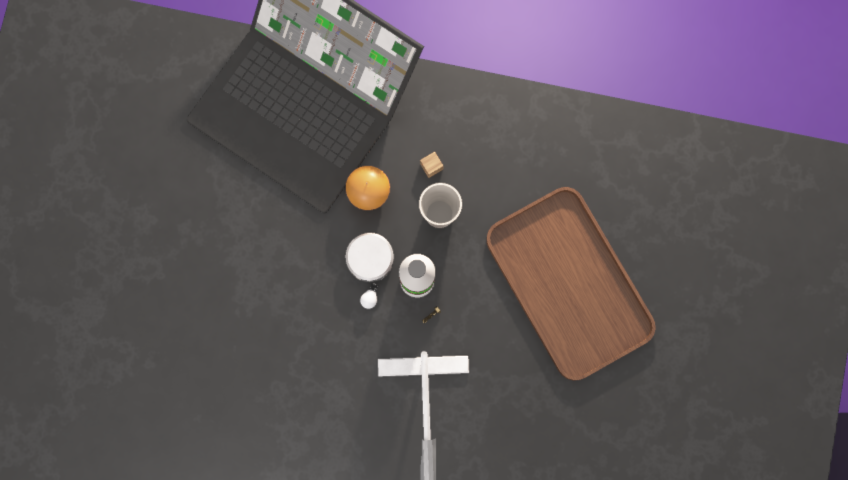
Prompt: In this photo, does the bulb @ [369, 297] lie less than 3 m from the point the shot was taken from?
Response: yes

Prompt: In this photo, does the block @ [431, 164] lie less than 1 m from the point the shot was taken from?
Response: no

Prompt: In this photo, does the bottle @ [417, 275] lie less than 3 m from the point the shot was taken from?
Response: yes

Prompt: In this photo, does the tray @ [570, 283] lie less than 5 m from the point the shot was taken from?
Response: yes

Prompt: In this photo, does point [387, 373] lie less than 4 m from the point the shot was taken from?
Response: yes

